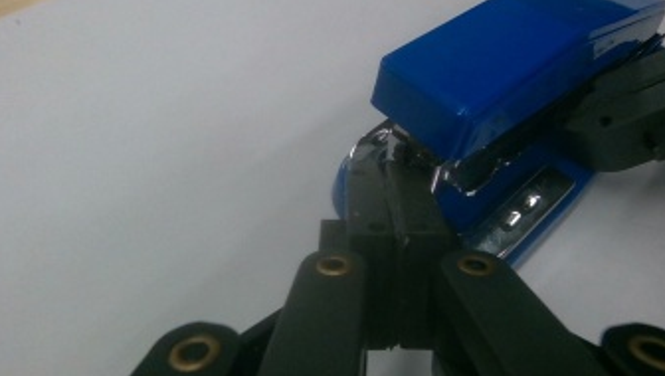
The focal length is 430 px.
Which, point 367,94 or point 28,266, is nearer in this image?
point 28,266

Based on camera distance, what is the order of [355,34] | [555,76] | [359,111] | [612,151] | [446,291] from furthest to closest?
[355,34] → [359,111] → [612,151] → [555,76] → [446,291]

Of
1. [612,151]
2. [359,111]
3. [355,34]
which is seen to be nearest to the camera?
[612,151]

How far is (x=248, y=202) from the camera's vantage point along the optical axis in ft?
0.455

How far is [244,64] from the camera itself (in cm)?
17.6

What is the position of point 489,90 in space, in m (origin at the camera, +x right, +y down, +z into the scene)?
(0.030, -0.019, 0.082)

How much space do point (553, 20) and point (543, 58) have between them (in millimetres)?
15

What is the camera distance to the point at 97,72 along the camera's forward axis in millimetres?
178

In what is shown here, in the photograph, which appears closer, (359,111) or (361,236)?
(361,236)

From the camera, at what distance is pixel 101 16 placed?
0.200m

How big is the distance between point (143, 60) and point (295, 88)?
6.9 cm

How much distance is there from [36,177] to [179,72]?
65 millimetres

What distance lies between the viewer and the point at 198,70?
0.176m

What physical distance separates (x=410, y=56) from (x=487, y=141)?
2.3 centimetres

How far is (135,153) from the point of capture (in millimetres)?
153

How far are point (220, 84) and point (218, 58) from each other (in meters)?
0.016

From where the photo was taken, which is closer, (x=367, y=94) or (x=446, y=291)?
(x=446, y=291)

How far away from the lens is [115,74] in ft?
0.581

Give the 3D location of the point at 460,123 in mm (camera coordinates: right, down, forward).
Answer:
(24, -12, 79)

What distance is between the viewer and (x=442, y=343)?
0.205 ft

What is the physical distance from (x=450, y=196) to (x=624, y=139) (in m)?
0.050

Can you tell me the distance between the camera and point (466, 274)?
5.5 centimetres

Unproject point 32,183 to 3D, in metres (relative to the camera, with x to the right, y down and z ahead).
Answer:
(-0.102, -0.002, 0.147)
